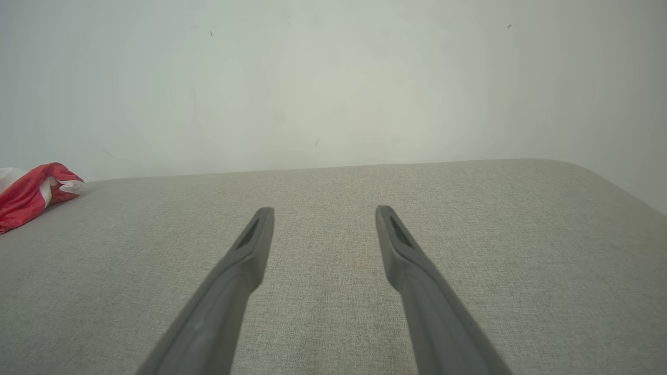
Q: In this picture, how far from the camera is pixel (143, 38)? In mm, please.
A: That's 527mm.
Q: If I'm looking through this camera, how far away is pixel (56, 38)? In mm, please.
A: I'd estimate 546mm.
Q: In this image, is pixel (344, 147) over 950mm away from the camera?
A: No.
